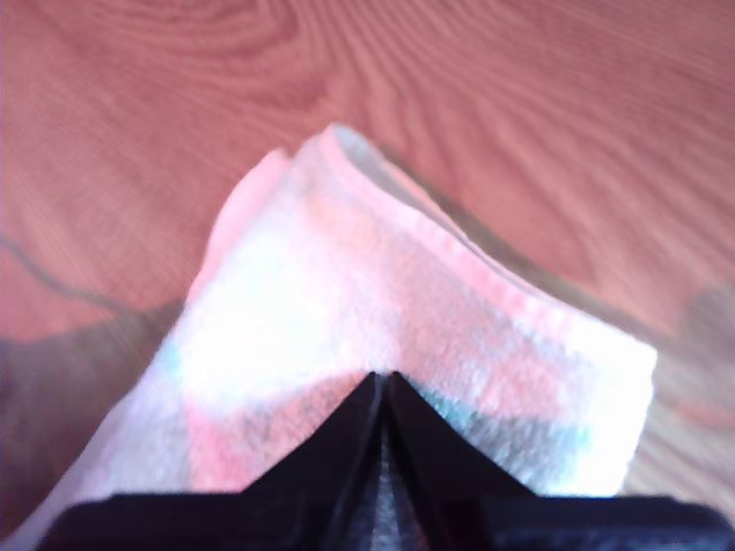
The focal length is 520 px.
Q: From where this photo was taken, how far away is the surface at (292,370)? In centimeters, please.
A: 14.4 cm
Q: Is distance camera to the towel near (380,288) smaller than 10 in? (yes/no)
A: Yes
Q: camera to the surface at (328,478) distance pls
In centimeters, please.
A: 8.2 cm
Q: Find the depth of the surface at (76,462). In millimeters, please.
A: 175 mm
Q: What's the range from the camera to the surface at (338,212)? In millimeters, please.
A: 152 mm
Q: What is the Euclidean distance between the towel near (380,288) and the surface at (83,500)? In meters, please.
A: 0.112 m
